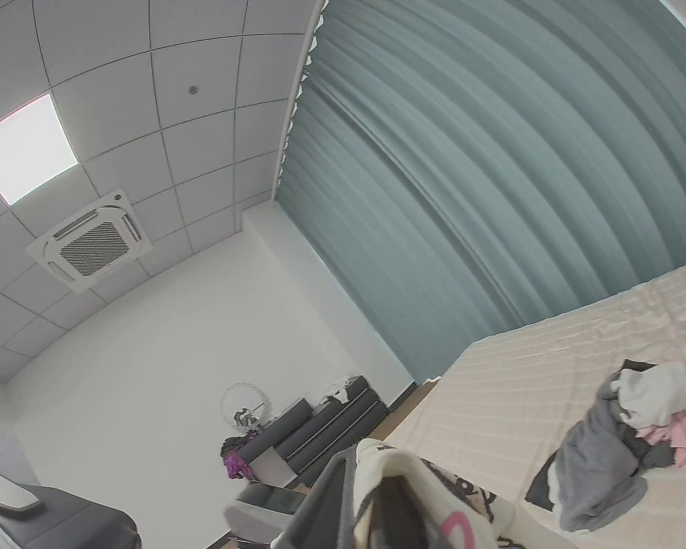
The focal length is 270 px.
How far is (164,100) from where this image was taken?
57.82 inches

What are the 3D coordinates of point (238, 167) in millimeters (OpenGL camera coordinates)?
(-1047, 1090, -2538)

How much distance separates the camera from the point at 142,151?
5.393 feet

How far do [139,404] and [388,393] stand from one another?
108.93 inches

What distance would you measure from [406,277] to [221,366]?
216.9 cm

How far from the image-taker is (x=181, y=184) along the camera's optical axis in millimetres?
2186

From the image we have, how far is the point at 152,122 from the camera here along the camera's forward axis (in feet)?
5.026

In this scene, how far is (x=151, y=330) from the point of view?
8.552 feet

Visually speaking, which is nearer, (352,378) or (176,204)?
(176,204)

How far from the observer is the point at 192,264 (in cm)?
309.1

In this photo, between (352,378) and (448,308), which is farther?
(352,378)

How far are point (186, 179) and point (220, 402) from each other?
224.3cm

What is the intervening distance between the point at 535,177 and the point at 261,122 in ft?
7.308

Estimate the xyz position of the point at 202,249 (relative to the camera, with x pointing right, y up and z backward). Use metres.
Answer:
(-1.792, 0.348, -3.205)

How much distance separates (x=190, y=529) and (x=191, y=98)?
3.889 metres

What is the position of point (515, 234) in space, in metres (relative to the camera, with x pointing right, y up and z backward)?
(0.981, 0.255, -1.364)

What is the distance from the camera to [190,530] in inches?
69.58

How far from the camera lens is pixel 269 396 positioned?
2679 mm

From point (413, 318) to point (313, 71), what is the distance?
229.6 cm

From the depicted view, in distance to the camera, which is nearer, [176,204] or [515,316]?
[515,316]

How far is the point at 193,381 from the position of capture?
2.518m
